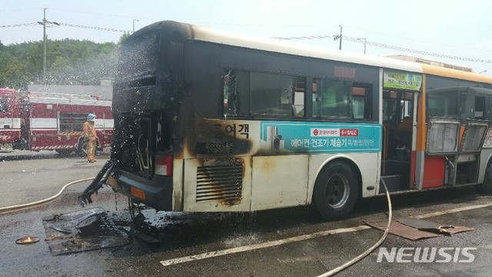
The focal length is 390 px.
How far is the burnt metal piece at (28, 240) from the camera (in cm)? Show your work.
Edges: (15, 241), (39, 239)
True span ≈ 32.9 cm
Span in pixels = sqrt((39 - 15)^2 + (241 - 239)^2) = 24 px
Distance from the camera = focal length * true span / span in pixels = 390 * 32.9 / 24 = 534.6 cm
